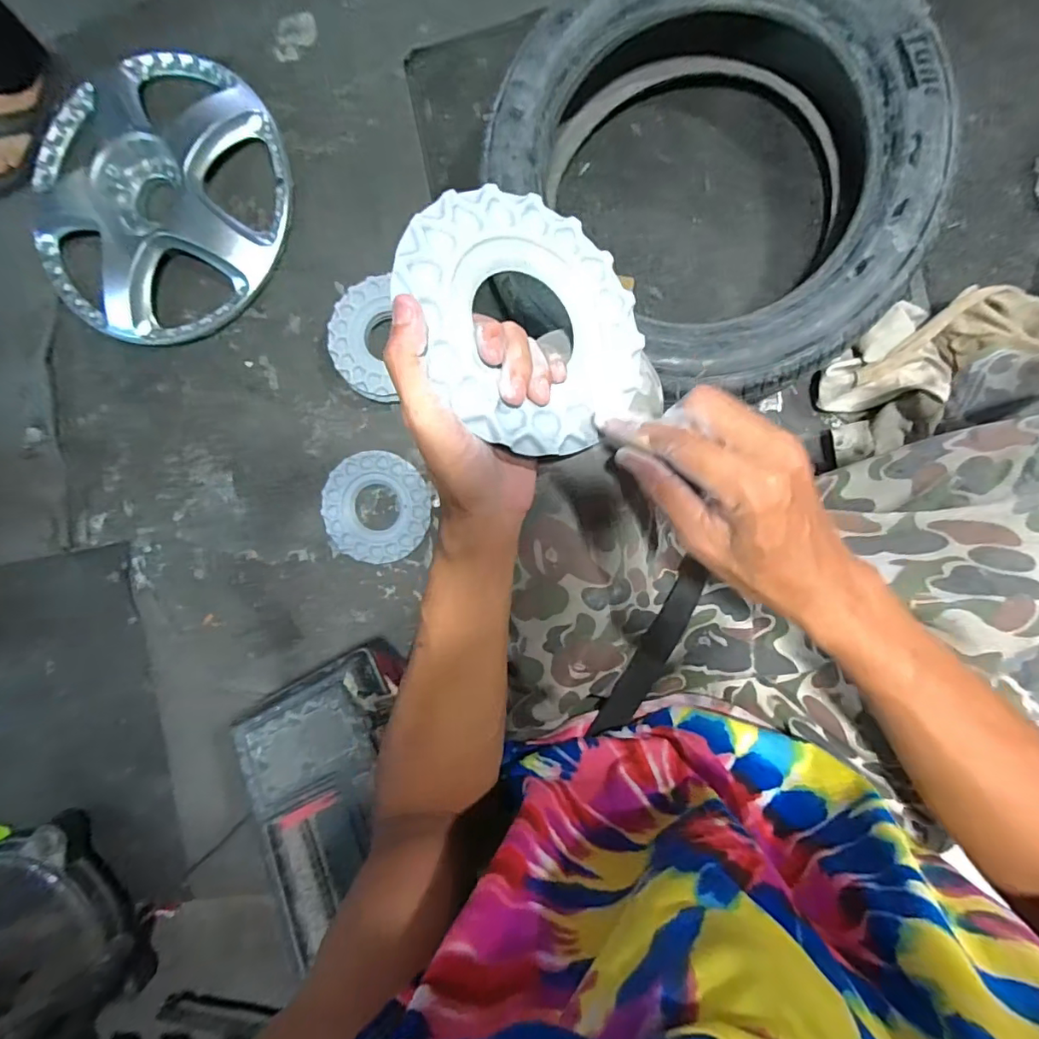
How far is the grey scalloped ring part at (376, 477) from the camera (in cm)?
80.7
